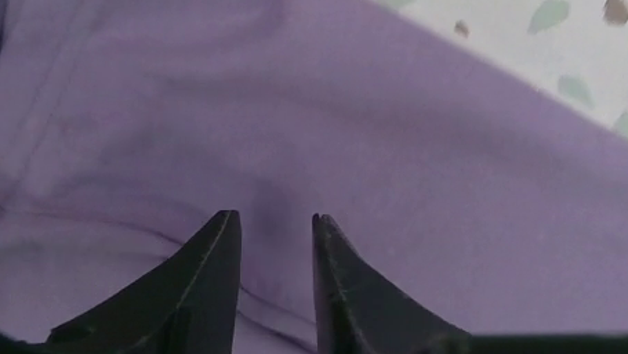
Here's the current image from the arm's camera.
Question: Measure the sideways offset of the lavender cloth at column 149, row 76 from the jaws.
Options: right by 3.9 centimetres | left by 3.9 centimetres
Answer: left by 3.9 centimetres

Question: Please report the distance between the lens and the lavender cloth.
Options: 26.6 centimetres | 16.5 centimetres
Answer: 16.5 centimetres

